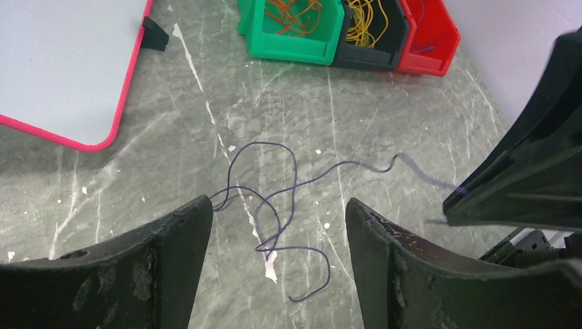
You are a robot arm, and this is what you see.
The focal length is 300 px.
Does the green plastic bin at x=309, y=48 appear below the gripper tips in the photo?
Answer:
No
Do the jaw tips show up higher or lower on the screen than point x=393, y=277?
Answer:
Higher
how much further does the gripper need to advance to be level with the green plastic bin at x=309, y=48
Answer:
28.3 cm
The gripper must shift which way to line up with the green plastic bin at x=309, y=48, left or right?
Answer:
Right
